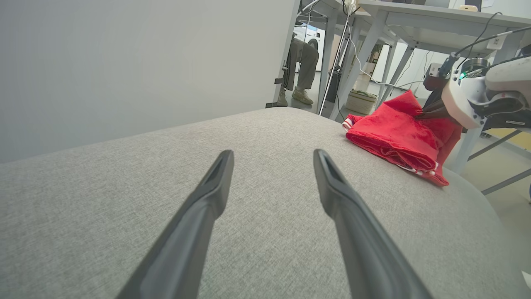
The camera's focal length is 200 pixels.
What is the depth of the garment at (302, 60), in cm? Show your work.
Physical span: about 38.2 cm
Edges: (297, 85), (306, 43)
Span in pixels = sqrt((306 - 297)^2 + (85 - 43)^2) = 43 px
Distance from the camera = focal length * physical span / span in pixels = 200 * 38.2 / 43 = 177.7 cm
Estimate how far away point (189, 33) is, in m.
0.461
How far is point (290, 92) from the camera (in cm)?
205.6
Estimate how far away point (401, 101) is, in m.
0.422
